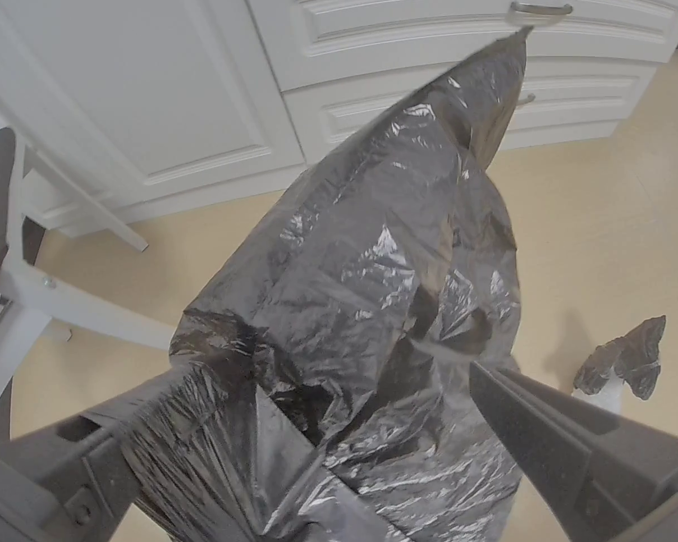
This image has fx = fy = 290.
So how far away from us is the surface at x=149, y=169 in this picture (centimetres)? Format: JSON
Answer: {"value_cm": 49.1}
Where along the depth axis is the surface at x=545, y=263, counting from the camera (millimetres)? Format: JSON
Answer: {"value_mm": 487}
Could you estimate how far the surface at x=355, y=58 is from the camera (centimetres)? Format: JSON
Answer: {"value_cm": 33.6}
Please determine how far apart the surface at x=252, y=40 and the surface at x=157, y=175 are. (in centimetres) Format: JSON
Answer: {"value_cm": 36.0}
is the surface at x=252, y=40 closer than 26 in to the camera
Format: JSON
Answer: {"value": true}
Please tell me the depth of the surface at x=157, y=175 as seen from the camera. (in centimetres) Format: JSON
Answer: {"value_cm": 51.5}
